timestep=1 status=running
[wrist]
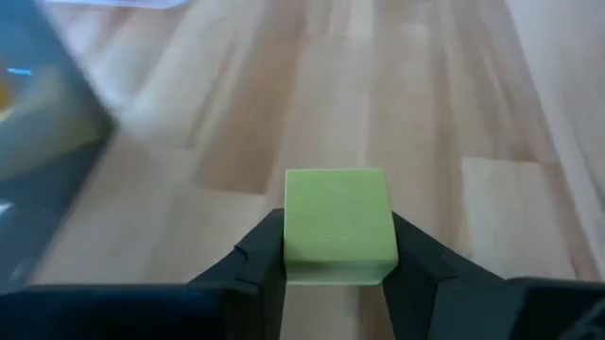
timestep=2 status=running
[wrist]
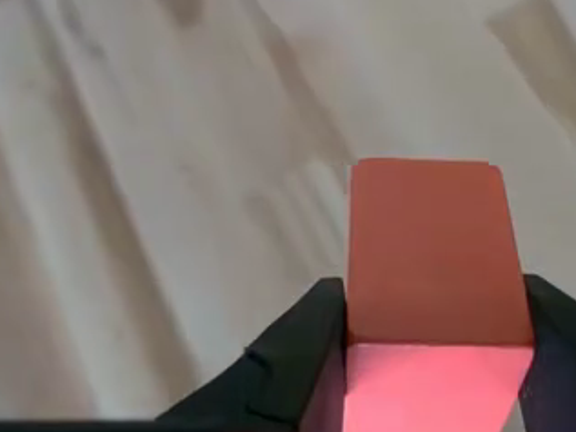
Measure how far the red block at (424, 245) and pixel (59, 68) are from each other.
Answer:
26.0 cm
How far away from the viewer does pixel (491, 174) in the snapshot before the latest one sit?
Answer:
13.9 cm
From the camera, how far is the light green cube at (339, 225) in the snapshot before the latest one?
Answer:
8.4 cm
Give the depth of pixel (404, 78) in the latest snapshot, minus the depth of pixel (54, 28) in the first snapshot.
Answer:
13.2 cm
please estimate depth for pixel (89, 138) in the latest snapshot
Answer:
29.4 cm
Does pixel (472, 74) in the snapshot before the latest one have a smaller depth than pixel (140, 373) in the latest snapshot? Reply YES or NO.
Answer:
YES
